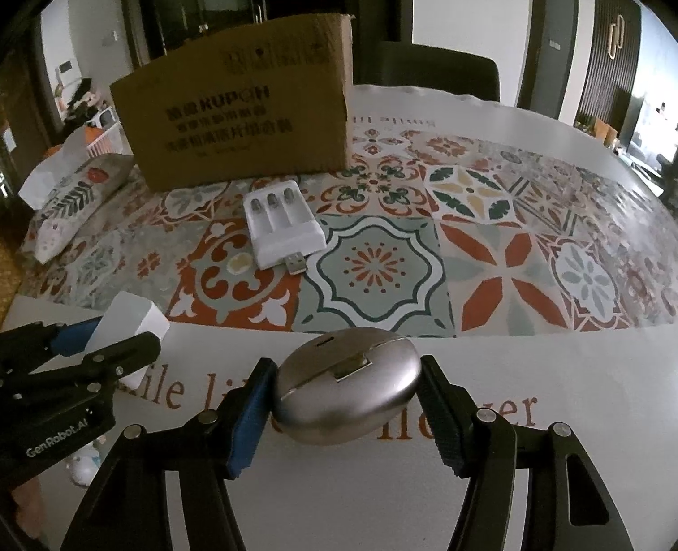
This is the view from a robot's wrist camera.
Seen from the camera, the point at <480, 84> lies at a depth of 56 cm.
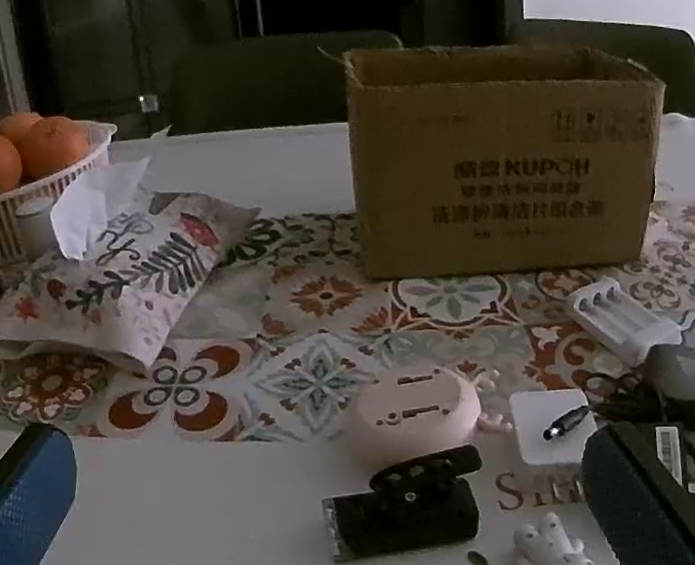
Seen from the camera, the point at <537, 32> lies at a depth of 96 cm.
